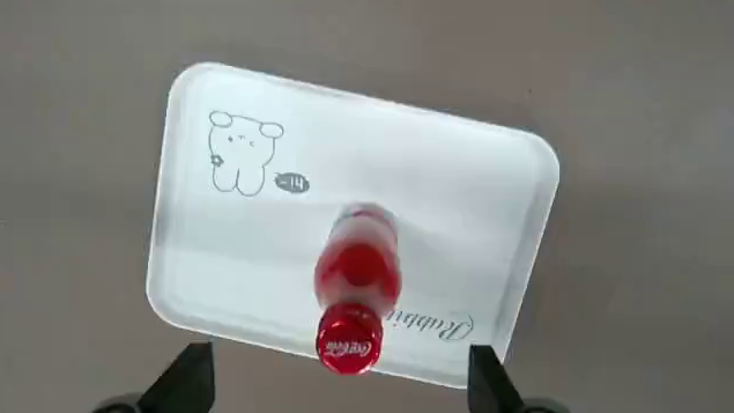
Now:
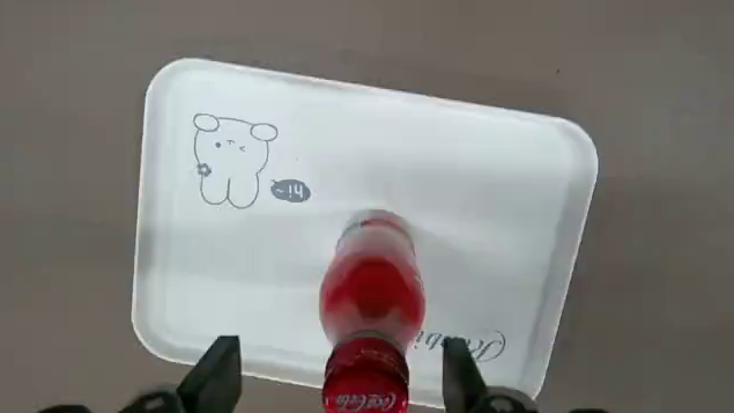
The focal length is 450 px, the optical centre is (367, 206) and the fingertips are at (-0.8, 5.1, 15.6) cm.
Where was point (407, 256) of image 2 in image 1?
[390, 244]
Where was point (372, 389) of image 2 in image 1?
[354, 340]
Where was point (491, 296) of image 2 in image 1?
[461, 284]
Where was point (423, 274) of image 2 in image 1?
[403, 261]
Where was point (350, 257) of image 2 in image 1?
[341, 242]
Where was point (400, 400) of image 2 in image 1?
[374, 350]
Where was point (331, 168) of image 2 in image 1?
[330, 164]
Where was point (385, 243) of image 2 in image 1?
[372, 232]
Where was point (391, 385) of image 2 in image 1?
[368, 338]
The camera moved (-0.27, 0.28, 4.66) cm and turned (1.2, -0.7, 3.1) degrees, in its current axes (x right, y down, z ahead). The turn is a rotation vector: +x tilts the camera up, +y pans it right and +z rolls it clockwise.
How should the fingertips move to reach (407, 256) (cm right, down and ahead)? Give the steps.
Match in image 1: (390, 244)
Lens distortion: small
Corrected for the turn = (390, 244) rotated by (-1.2, 0.7, -3.1) degrees = (398, 252)
Parallax in x = 398 - 407 = -9 px, too small to triangulate
Estimated depth: about 24.6 cm
Right of the camera = (x - centre x) * depth / focal length = (407 - 367) * 24.6 / 450 = 2.2 cm
Down from the camera = (y - centre y) * depth / focal length = (256 - 206) * 24.6 / 450 = 2.7 cm
From the fingertips = (right, down, depth) - fingertips = (2.2, 2.7, 24.6) - (-0.8, 5.1, 15.6) = (3.0, -2.4, 9.0) cm
Between the fingers? no
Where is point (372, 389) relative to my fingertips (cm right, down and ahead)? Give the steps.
Match in image 1: (354, 340)
Lens distortion: small
Corrected for the turn = (354, 340) rotated by (-1.2, 0.7, -3.1) degrees = (367, 351)
Parallax in y = 351 - 389 = -38 px
Pixels from centre = 351 - 206 = 145 px
Depth = (focal length * move down - pixels from centre * move ahead) / parallax = (450 * 0.28 - 145 * 4.66) / (-38) = (126 - 675.7) / (-38) = -549.7 / (-38) = 14.5 cm
Right of the camera = (x - centre x) * depth / focal length = (372 - 367) * 14.5 / 450 = 0.2 cm
Down from the camera = (y - centre y) * depth / focal length = (389 - 206) * 14.5 / 450 = 5.9 cm
From the fingertips = (right, down, depth) - fingertips = (0.2, 5.9, 14.5) - (-0.8, 5.1, 15.6) = (1.0, 0.8, -1.1) cm
Between the fingers? yes
